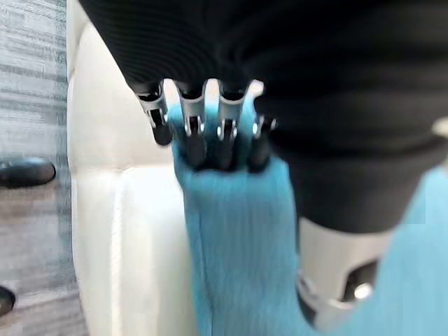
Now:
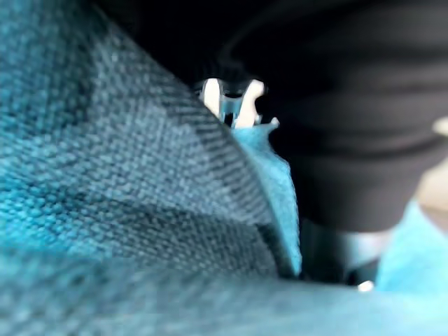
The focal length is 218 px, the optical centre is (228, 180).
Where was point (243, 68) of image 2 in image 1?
on the gripper
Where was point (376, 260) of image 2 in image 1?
on the gripper
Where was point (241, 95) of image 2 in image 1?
on the gripper
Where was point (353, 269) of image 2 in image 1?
on the gripper
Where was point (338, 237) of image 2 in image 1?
on the gripper
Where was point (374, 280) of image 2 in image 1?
on the gripper
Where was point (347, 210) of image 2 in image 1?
on the gripper
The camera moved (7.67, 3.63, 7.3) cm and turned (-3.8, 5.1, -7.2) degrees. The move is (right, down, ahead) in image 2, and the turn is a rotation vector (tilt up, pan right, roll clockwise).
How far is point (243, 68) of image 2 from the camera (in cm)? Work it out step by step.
In image 1: it moves with the camera, so can't triangulate
Depth by eye ~ 6.9 cm
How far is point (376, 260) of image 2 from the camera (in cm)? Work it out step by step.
In image 1: it moves with the camera, so can't triangulate
Depth by eye ~ 7.0 cm
